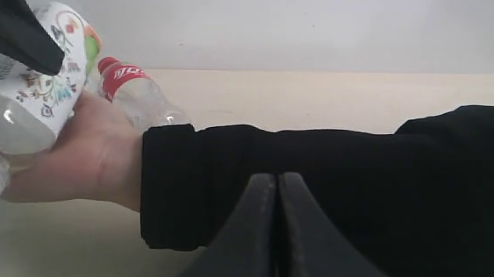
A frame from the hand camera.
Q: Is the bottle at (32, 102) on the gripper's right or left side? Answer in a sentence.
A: The side of the gripper that the bottle at (32, 102) is on is the left.
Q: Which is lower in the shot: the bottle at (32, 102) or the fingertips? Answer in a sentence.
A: The fingertips are lower in the shot.
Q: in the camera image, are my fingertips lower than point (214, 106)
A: Yes.
